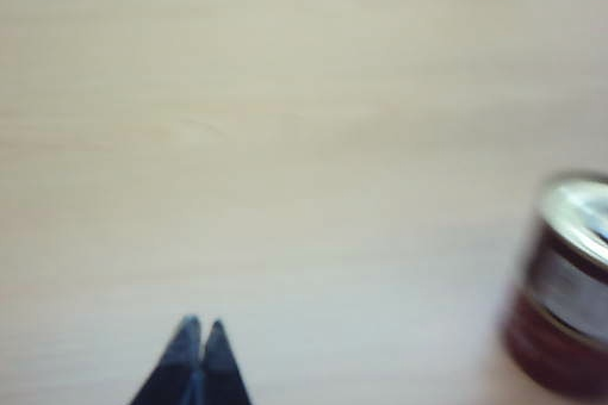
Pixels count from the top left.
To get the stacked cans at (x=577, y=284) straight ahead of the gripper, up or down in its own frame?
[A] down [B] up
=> [A] down
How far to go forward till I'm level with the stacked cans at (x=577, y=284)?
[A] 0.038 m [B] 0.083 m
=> [B] 0.083 m
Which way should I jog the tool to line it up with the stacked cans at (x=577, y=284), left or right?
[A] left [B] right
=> [B] right
